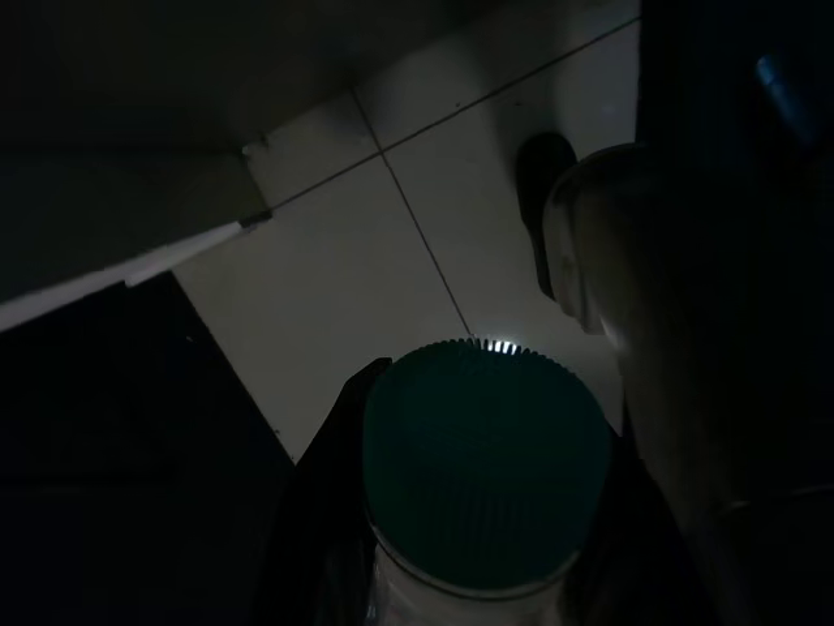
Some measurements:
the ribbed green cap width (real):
0.03 meters.
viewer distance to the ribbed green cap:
0.07 meters.
